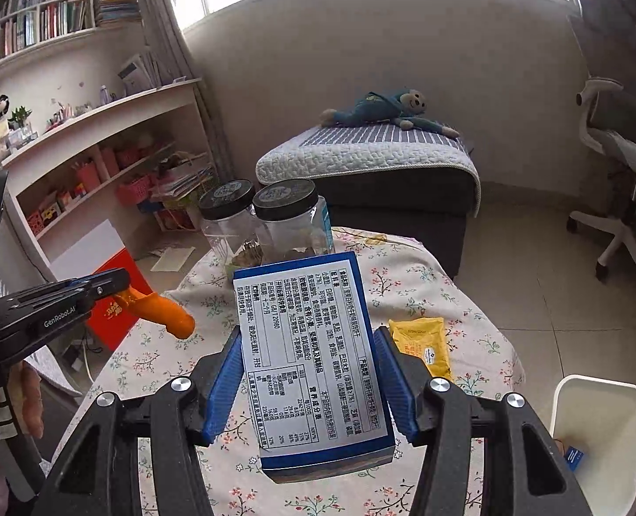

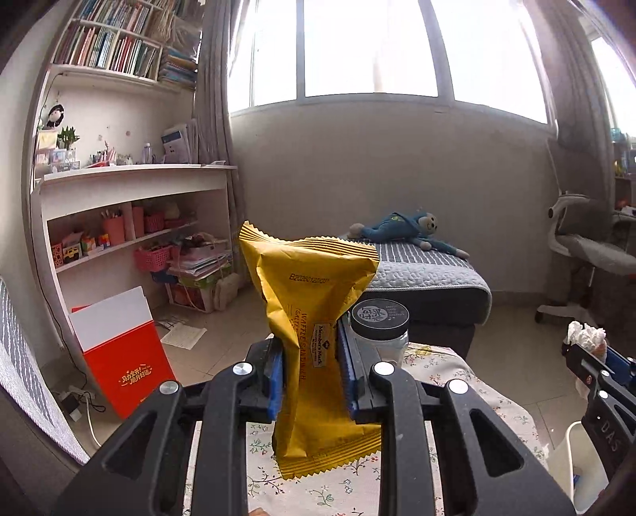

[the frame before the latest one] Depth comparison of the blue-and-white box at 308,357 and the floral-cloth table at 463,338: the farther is the floral-cloth table.
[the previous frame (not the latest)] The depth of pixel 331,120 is 832mm.
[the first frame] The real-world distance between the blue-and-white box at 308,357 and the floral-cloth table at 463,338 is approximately 292mm.
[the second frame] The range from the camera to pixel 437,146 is 989mm.
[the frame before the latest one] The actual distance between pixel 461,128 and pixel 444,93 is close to 171mm.
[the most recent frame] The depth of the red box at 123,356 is 485mm.
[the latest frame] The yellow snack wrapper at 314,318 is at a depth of 108mm.
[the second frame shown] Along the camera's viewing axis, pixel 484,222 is 1025mm out.
